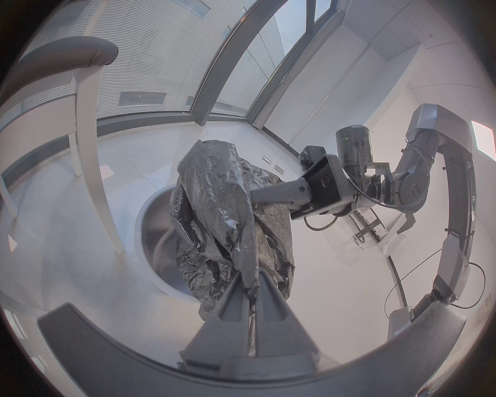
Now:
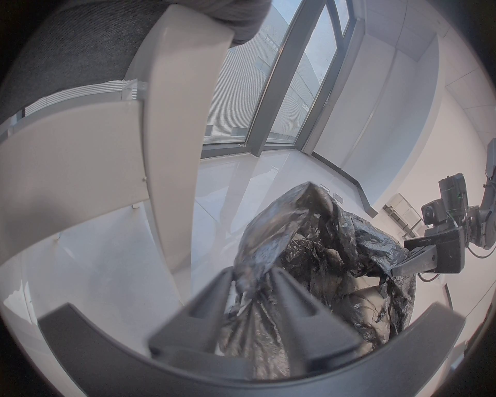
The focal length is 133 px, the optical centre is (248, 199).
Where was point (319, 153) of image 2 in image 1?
[269, 128]
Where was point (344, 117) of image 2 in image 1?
[298, 97]
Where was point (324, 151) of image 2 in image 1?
[274, 126]
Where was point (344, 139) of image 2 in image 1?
[296, 117]
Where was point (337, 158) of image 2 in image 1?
[287, 134]
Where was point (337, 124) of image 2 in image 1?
[291, 103]
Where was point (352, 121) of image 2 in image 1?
[306, 102]
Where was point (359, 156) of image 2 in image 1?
[308, 135]
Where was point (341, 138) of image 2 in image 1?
[293, 116]
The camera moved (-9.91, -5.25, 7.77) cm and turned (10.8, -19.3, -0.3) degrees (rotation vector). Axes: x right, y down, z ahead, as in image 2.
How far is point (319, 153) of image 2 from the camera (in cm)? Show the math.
Match in image 1: (269, 128)
Lens distortion: too large to triangulate
Depth by eye ≈ 221.0 cm
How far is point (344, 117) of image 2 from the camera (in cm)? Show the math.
Match in image 1: (298, 97)
Lens distortion: too large to triangulate
Depth by eye ≈ 174.6 cm
